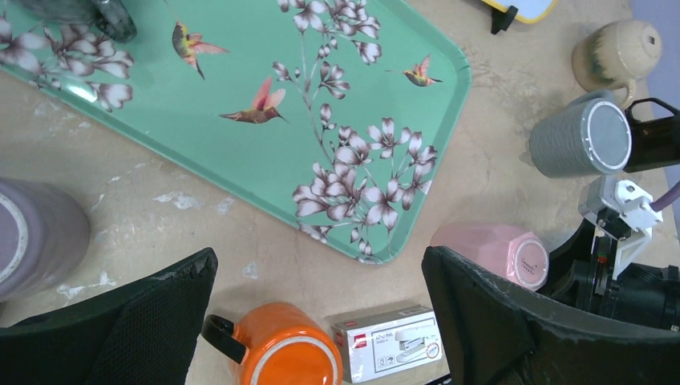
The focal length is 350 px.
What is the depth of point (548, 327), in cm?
7.0
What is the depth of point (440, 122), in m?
0.442
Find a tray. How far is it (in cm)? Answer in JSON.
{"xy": [321, 146], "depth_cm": 37.6}
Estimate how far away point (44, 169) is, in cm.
28.4
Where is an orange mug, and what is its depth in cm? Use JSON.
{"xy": [281, 352], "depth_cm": 26.3}
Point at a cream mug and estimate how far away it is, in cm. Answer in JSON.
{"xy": [615, 58], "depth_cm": 50.1}
